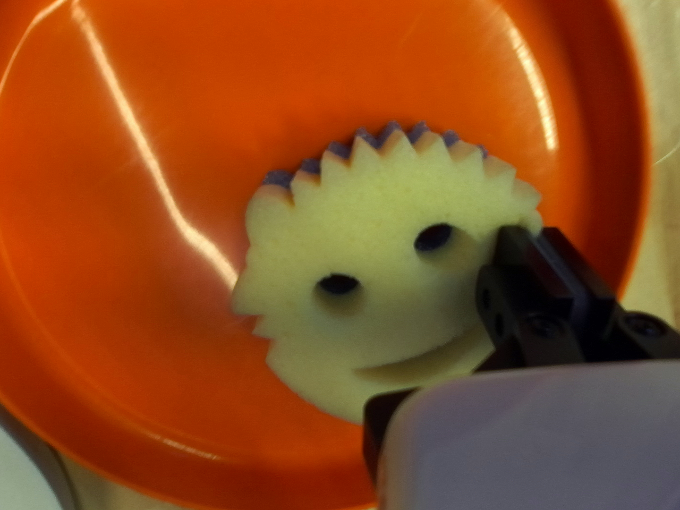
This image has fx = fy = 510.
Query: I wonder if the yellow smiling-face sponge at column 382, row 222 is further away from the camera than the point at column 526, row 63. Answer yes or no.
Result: No.
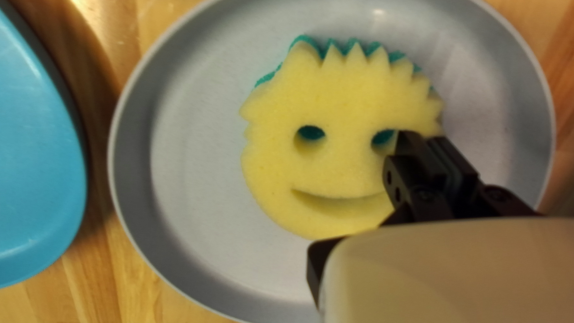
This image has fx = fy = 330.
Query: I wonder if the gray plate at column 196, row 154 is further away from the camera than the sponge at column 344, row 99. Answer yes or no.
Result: Yes.
